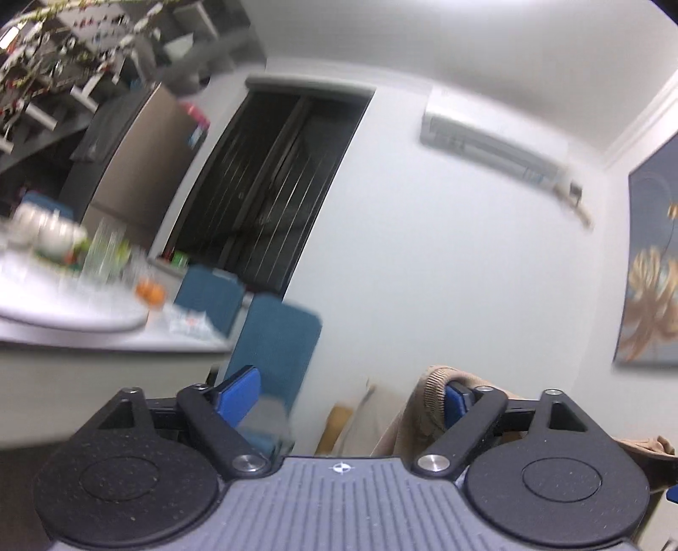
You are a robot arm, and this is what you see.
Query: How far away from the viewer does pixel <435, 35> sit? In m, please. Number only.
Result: 1.34
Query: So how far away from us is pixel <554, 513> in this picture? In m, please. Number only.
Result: 0.04
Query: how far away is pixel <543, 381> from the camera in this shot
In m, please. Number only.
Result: 1.35
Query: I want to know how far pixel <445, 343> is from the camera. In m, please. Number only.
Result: 1.47
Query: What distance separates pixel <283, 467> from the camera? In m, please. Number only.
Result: 0.06
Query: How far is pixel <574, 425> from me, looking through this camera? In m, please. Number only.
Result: 0.07
